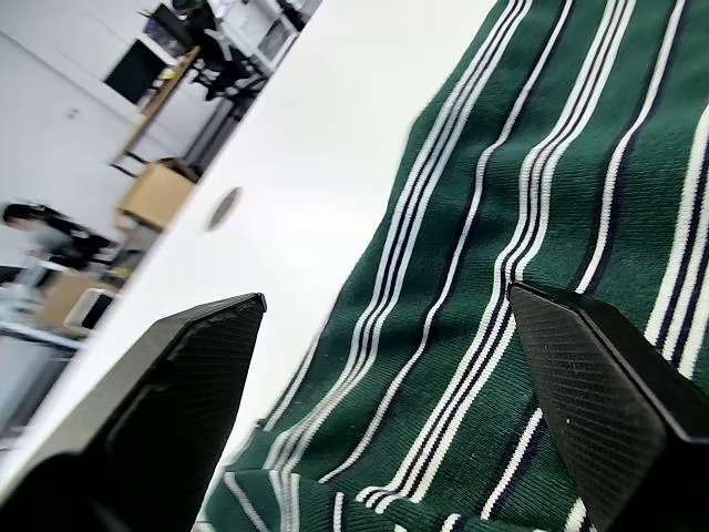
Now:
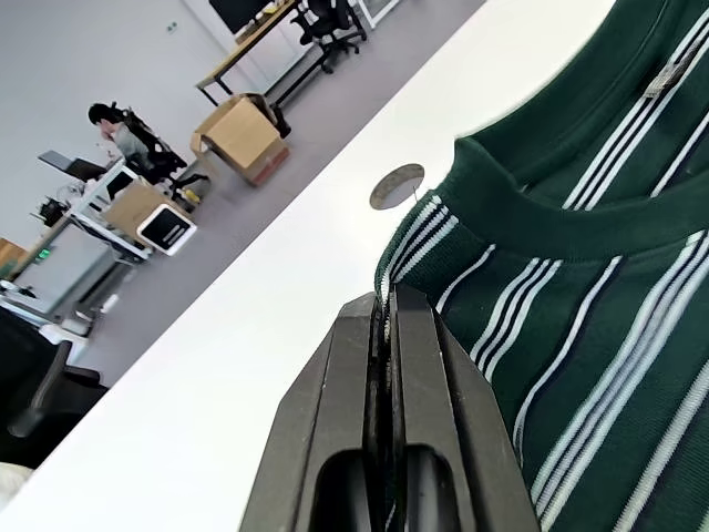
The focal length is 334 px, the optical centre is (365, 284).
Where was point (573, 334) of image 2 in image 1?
moved
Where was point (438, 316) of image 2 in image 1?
on the gripper
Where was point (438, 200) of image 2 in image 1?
moved
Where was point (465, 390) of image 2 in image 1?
on the gripper
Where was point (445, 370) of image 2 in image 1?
on the gripper
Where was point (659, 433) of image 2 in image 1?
moved
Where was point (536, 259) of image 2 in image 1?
moved
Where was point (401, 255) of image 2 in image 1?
moved
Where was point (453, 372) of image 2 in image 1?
on the gripper
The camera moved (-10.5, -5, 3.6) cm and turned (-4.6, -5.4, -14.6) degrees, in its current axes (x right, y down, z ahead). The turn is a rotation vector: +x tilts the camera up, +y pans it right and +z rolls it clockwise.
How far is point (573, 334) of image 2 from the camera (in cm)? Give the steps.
In image 1: it moved, so can't triangulate
Depth by eye ≈ 10.7 cm
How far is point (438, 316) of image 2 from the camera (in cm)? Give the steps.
In image 1: it moves with the camera, so can't triangulate
Depth by eye ≈ 7.7 cm
